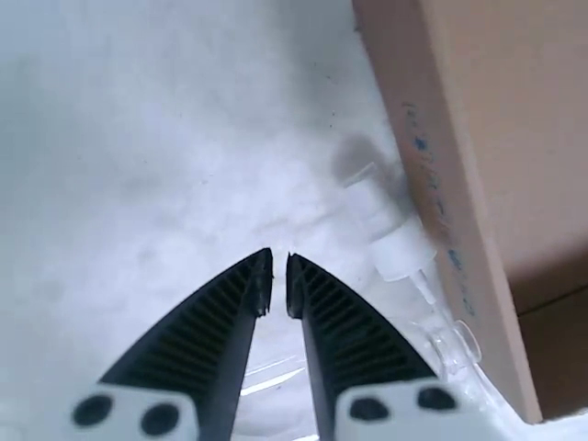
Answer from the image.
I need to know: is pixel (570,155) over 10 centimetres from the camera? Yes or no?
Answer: Yes.
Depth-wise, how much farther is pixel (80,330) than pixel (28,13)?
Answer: Around 3.1 centimetres, I think.
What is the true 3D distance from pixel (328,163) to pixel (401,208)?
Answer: About 3.7 centimetres.
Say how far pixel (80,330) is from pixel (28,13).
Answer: Roughly 12.6 centimetres.
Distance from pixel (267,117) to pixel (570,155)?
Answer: They're about 13.3 centimetres apart.
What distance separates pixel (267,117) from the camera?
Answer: Roughly 16.8 centimetres.
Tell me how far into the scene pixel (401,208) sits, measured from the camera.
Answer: 17.9 centimetres.
